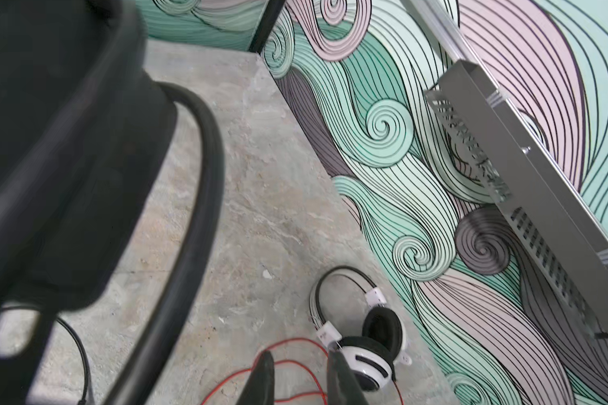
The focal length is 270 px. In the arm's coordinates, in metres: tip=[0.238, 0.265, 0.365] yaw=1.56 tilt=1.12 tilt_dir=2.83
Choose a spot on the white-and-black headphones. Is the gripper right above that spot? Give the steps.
White-and-black headphones: at (373, 351)
Spot straight below the gripper: (150, 388)
Offset right in the picture ≈ 0.316 m
Offset up in the picture ≈ 0.050 m
Picture right, in the arm's axes = (cos(yaw), sin(yaw)) = (cos(1.56), sin(1.56)) = (0.011, 1.000)
Picture up, in the arm's axes = (-sin(yaw), cos(yaw)) = (-1.000, 0.011)
Move = offset right × picture right + offset up × picture up = 0.316 × (0.011, 1.000) + 0.050 × (-1.000, 0.011) = (-0.047, 0.317) m
Target = tip + move = (0.238, 0.265) + (-0.047, 0.317) = (0.191, 0.582) m
Length of the move = √((-0.047)² + 0.317²) = 0.320 m
Lined up (within 0.02 m)? 0.320 ≥ 0.02, so no
